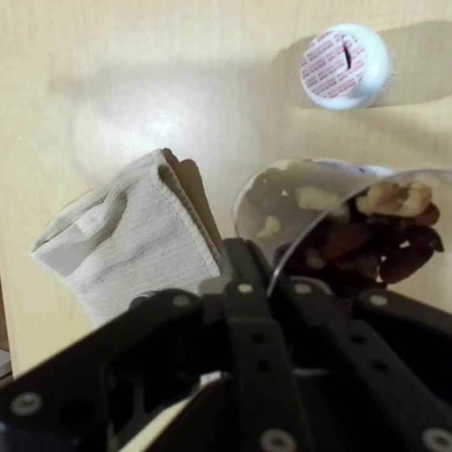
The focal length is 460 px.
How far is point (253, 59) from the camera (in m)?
0.374
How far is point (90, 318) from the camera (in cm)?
52.5
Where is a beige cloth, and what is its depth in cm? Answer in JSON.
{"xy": [123, 245], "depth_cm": 46.2}
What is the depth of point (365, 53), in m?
0.254
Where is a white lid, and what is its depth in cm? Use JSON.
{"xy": [347, 64], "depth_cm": 26.1}
